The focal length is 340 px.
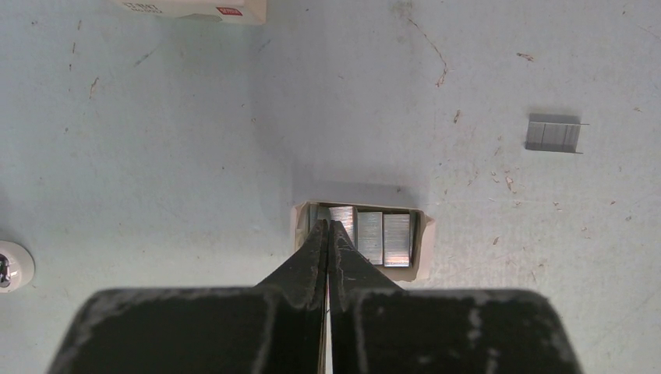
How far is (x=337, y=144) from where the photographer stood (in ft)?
0.521

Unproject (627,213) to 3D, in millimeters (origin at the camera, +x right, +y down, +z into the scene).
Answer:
(136, 11, 153)

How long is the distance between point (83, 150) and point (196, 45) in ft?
0.268

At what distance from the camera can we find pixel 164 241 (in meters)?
0.177

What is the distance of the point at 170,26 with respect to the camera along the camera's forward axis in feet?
0.508

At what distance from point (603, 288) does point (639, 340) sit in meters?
0.034

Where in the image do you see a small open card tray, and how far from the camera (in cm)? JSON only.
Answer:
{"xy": [423, 241], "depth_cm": 15.4}

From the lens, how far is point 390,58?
149mm

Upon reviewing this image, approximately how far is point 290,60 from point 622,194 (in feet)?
0.537

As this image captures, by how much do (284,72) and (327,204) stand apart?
6.5cm

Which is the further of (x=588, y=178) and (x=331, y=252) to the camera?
(x=588, y=178)

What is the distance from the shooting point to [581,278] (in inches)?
6.33

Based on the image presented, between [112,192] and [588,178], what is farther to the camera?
[112,192]

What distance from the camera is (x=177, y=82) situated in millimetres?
160

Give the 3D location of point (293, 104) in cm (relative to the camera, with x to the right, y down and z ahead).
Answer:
(-1.8, -3.9, 15.7)

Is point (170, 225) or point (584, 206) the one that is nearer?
point (584, 206)

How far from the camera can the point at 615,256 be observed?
157 millimetres

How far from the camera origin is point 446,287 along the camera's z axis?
0.168 meters

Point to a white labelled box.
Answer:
(195, 8)
